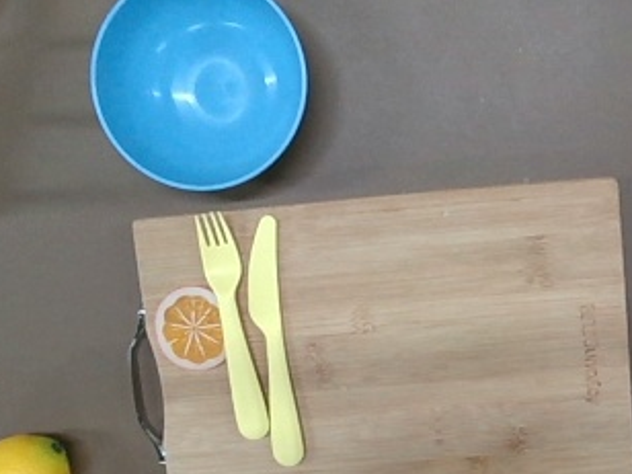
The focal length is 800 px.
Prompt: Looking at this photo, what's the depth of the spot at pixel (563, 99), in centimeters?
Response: Approx. 51.9 centimeters

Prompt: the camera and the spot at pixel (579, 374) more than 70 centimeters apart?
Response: No

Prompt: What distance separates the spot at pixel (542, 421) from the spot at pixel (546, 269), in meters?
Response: Approx. 0.105 meters

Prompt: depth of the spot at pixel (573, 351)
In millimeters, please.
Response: Approx. 517 millimeters

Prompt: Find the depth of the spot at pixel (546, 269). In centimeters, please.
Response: Approx. 51.6 centimeters

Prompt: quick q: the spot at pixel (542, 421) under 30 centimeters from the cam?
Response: No

